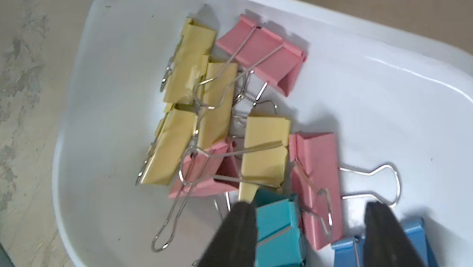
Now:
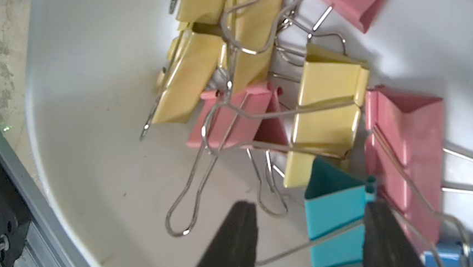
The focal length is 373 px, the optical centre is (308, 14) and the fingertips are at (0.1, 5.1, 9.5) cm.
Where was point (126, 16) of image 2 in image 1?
[127, 102]
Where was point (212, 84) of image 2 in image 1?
[187, 151]
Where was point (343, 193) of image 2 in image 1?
[278, 203]
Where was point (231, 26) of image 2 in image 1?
[200, 98]
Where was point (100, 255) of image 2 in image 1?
out of view
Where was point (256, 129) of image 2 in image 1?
[218, 166]
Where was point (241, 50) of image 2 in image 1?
[207, 109]
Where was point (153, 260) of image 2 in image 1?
out of view
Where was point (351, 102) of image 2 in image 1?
[280, 144]
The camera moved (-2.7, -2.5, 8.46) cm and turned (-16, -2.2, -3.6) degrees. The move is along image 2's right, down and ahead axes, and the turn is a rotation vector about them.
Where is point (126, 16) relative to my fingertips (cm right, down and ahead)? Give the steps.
Match in image 1: (127, 102)
Lens distortion: small, but non-square pixels can throw off triangulation
Depth by eye ≈ 17.2 cm
Right of the camera = (x − centre x) × depth ÷ focal length = (126 − 308) × 17.2 ÷ 373 = -8.4 cm
Down from the camera = (y − centre y) × depth ÷ focal length = (16 − 14) × 17.2 ÷ 373 = 0.1 cm
From the fingertips = (right, down, depth) − fingertips = (-8.4, 0.1, 17.2) − (0.1, 5.1, 9.5) = (-8.5, -5.0, 7.7) cm
Between the fingers? no
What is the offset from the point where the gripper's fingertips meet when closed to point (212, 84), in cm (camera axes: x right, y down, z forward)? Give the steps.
Match in image 1: (187, 151)
Lens distortion: small, but non-square pixels can throw off triangulation
Depth by eye ≈ 19.1 cm
Right of the camera ≈ -4.9 cm
Down from the camera ≈ 3.3 cm
From the fingertips = (right, down, depth) − fingertips = (-4.9, 3.3, 19.1) − (0.1, 5.1, 9.5) = (-5.0, -1.8, 9.6) cm
Between the fingers? no
